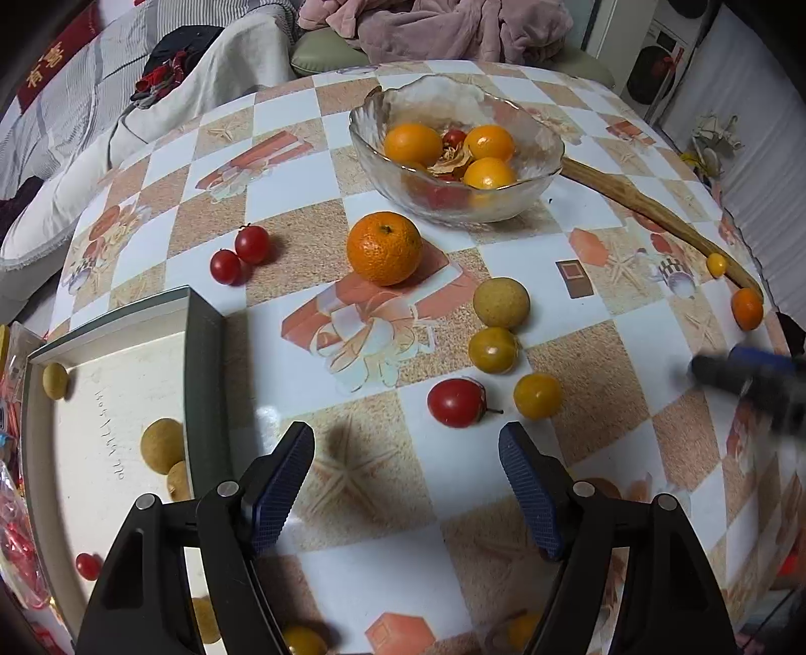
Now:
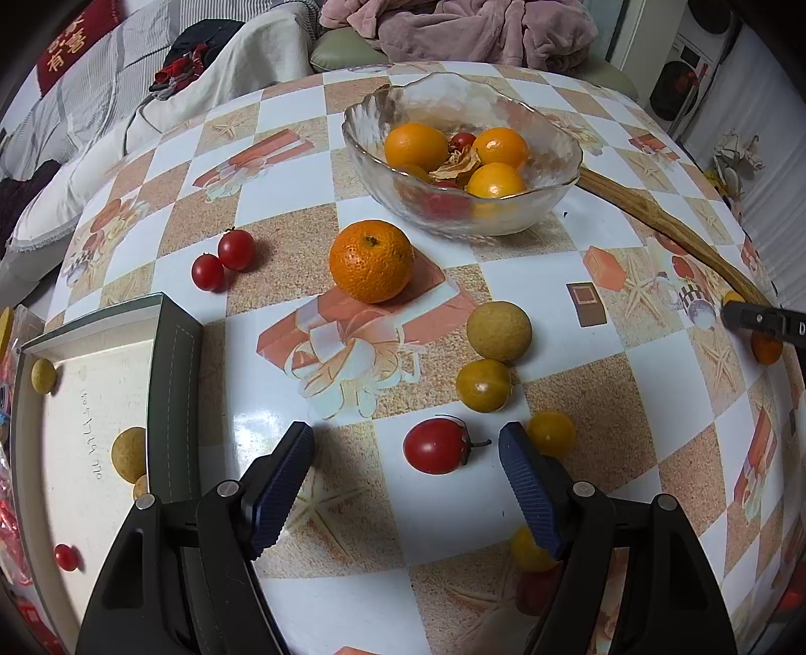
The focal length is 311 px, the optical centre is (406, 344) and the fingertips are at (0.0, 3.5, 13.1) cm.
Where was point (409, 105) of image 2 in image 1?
[403, 106]
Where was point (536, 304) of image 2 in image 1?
[530, 280]
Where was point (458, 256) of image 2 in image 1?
[458, 242]
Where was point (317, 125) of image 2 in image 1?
[314, 126]
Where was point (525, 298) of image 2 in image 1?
[520, 275]
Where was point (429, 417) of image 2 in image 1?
[448, 378]
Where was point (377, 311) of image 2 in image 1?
[391, 292]
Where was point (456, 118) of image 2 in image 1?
[447, 116]
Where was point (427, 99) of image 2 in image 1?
[420, 100]
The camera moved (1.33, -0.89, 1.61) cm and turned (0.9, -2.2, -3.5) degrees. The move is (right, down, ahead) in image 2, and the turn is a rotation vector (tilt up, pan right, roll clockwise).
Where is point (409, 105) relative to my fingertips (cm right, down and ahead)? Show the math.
Same point in image 1: (403, 106)
Lens distortion: too large to triangulate
Estimated depth ≈ 15.9 cm
Right of the camera ≈ 0.2 cm
Down from the camera ≈ -15.6 cm
Offset = (right, down, depth) − fingertips = (0.2, -15.6, 15.9) − (0.0, 3.5, 13.1) = (0.2, -19.1, 2.8) cm
Between the fingers? no
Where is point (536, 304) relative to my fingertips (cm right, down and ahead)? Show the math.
Same point in image 1: (530, 280)
Lens distortion: too large to triangulate
Estimated depth ≈ 14.3 cm
Right of the camera ≈ 6.4 cm
Down from the camera ≈ -2.0 cm
Offset = (right, down, depth) − fingertips = (6.4, -2.0, 14.3) − (0.0, 3.5, 13.1) = (6.4, -5.5, 1.2) cm
Between the fingers? no
